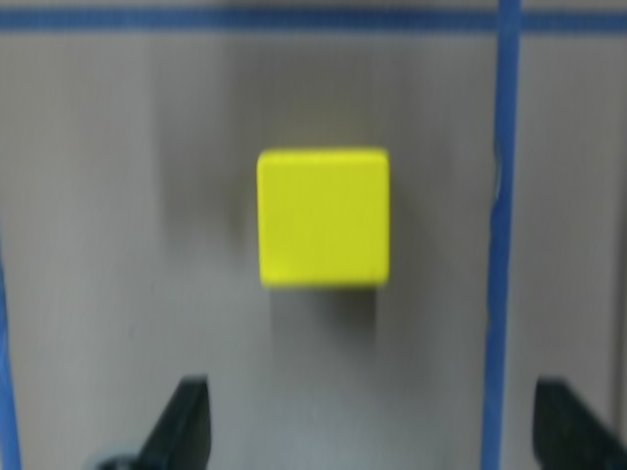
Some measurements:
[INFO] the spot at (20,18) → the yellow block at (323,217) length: 6.2in
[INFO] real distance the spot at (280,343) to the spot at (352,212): 3.8in
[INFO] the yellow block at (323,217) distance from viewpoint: 7.8in
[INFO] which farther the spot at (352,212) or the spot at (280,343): The spot at (280,343)
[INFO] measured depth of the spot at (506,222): 9.9in
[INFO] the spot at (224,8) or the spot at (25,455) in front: The spot at (224,8)
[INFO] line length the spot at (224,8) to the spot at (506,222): 6.3in
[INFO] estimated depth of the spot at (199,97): 9.4in
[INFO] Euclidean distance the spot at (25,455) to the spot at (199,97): 7.8in
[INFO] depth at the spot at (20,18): 9.0in
